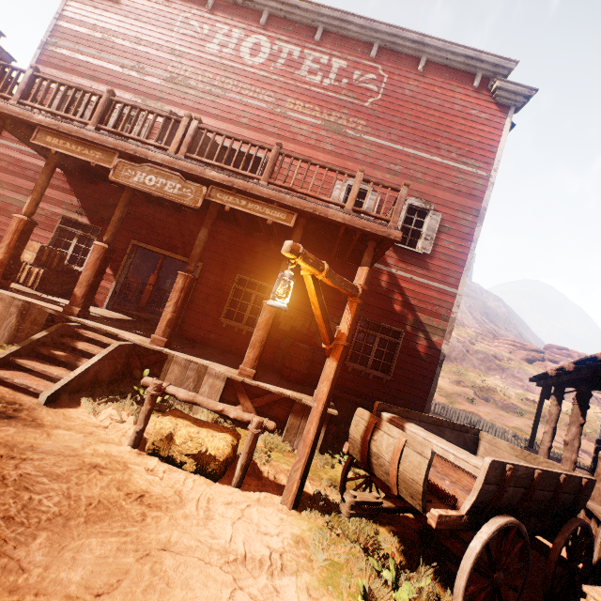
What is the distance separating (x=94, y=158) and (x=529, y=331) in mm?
95962

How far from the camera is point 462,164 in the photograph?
32.0 ft

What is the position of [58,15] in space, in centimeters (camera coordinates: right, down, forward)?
(-849, -1001, 1055)

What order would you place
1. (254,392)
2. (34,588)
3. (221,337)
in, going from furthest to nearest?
(221,337), (254,392), (34,588)

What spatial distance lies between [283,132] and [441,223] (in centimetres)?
595

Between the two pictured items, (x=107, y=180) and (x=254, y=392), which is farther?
(x=107, y=180)

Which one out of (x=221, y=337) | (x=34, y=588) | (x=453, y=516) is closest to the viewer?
(x=34, y=588)

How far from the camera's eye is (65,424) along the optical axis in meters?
4.05

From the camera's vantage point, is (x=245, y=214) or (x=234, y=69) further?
(x=234, y=69)

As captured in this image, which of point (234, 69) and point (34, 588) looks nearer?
point (34, 588)

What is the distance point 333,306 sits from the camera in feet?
30.2

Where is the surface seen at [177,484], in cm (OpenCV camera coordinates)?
(-149, 222, 363)

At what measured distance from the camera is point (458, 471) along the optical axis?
3.26m

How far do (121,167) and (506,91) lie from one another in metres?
11.8

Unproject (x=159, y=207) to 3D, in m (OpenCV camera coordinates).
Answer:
(-4.55, -3.00, 9.66)

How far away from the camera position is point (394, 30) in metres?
10.0

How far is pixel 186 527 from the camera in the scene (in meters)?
3.01

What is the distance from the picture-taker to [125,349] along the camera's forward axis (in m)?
5.94

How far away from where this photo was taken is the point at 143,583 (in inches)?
90.4

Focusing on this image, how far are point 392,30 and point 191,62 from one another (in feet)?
22.5

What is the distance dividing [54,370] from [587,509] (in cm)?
1060

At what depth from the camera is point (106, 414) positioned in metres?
4.71

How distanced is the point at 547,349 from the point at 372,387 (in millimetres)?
60117
